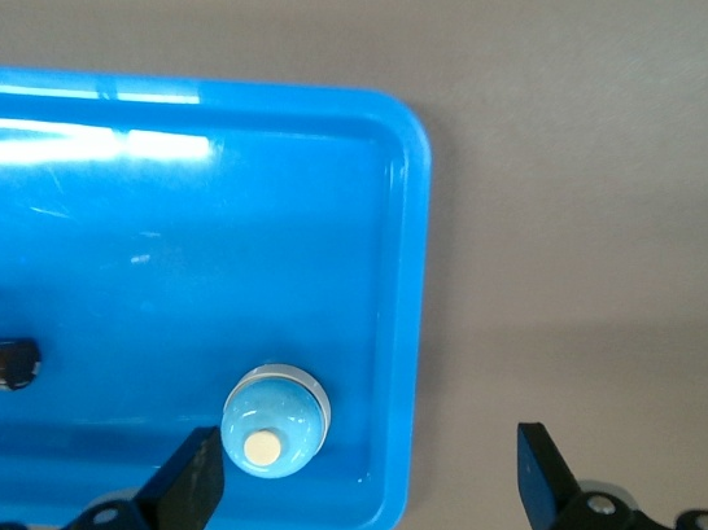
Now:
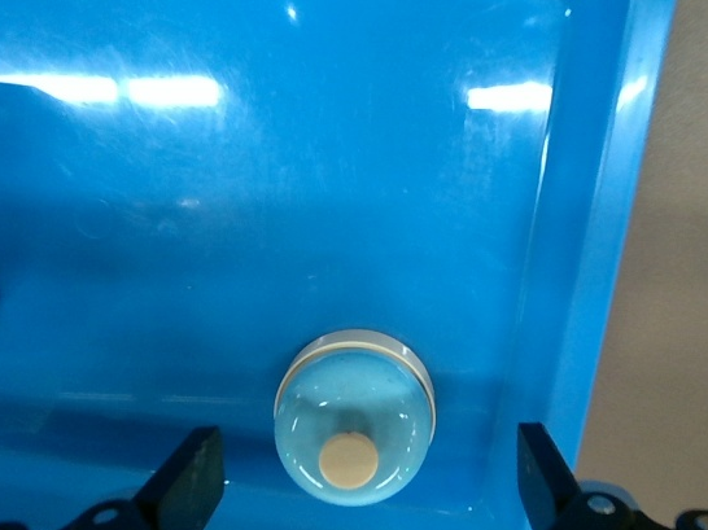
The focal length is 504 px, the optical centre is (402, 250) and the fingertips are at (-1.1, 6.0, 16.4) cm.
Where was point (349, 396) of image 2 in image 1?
[263, 407]
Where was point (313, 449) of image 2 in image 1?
[241, 441]
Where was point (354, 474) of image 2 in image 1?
[267, 456]
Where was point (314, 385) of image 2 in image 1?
[244, 401]
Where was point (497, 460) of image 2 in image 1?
[377, 445]
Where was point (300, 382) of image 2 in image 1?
[235, 400]
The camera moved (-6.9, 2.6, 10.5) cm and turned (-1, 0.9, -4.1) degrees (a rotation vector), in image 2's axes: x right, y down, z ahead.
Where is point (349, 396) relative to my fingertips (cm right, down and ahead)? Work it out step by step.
Match in image 1: (263, 407)
Lens distortion: small
Without the rotation = (263, 407) rotated by (1, -0.9, 4.1) degrees = (245, 388)
Shift in x = 245 - 349 = -104 px
Pixels from centre = 245 - 402 = -157 px
Depth = (focal length · move right - pixels from centre · move ahead) / shift = (504 · (-6.9) - (-157) · 10.5) / (-104) = (-3477.6 - (-1648.5)) / (-104) = -1829.1 / (-104) = 17.6 cm
Right of the camera = (x - centre x) · depth / focal length = (349 - 402) · 17.6 / 504 = -1.9 cm
Down from the camera = (y - centre y) · depth / focal length = (396 - 250) · 17.6 / 504 = 5.1 cm
From the fingertips = (right, down, depth) - fingertips = (-1.9, 5.1, 17.6) - (-1.1, 6.0, 16.4) = (-0.8, -0.9, 1.2) cm
Between the fingers? maybe
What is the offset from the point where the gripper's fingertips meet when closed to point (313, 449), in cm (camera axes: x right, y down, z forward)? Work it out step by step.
Match in image 1: (241, 441)
Lens distortion: small
Without the rotation = (241, 441) rotated by (1, -0.9, 4.1) degrees = (220, 420)
Shift in x = 220 - 313 = -93 px
Pixels from centre = 220 - 402 = -182 px
Depth = (focal length · move right - pixels from centre · move ahead) / shift = (504 · (-6.9) - (-182) · 10.5) / (-93) = (-3477.6 - (-1911)) / (-93) = -1566.6 / (-93) = 16.8 cm
Right of the camera = (x - centre x) · depth / focal length = (313 - 402) · 16.8 / 504 = -3.0 cm
Down from the camera = (y - centre y) · depth / focal length = (449 - 250) · 16.8 / 504 = 6.6 cm
From the fingertips = (right, down, depth) - fingertips = (-3.0, 6.6, 16.8) - (-1.1, 6.0, 16.4) = (-1.9, 0.6, 0.4) cm
Between the fingers? yes
